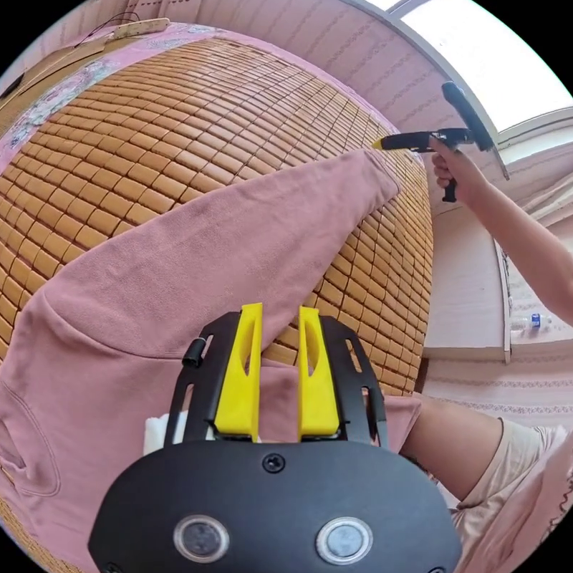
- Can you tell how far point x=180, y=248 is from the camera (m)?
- approx. 0.167 m
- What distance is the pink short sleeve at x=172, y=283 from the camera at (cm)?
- approx. 15.6 cm
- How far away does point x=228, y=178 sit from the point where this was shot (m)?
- approx. 0.213 m
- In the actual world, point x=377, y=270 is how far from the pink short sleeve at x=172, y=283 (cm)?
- approx. 27.2 cm
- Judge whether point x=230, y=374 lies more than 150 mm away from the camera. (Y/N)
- N
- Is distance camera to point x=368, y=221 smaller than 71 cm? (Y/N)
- Y
